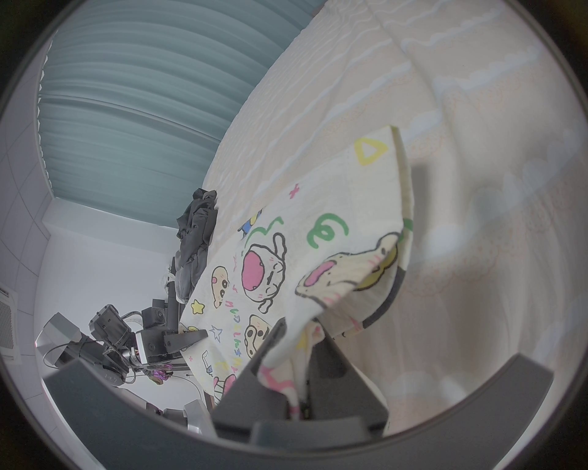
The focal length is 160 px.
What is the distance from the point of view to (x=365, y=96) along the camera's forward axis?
4.54 inches

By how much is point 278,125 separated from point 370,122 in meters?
0.20

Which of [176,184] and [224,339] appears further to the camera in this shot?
[176,184]

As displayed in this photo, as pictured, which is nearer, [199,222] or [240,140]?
[199,222]

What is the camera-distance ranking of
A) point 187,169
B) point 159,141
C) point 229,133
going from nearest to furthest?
point 229,133 < point 159,141 < point 187,169

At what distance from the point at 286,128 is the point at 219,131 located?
1.44 meters

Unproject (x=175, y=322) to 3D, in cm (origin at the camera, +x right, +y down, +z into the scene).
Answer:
(-165.3, 121.1, 172.2)

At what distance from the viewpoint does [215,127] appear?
1.18 metres

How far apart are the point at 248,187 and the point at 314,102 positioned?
0.615ft

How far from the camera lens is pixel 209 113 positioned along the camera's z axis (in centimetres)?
105.6

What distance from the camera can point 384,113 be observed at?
10.0 cm

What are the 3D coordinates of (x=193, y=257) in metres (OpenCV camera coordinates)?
(-0.317, 0.071, 0.448)

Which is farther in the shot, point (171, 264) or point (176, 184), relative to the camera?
point (171, 264)

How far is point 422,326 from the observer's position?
2.41 inches

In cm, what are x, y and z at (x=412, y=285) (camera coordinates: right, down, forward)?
(6.3, 2.6, 7.0)

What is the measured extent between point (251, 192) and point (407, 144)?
0.786ft

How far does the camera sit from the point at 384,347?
71 mm

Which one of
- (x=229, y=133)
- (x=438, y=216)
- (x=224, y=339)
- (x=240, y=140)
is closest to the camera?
(x=438, y=216)

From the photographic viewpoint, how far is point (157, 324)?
187 millimetres

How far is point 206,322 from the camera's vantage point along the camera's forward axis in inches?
8.63

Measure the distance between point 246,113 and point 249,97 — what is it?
321 mm

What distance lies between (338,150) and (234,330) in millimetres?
237

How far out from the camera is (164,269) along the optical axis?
1962 mm
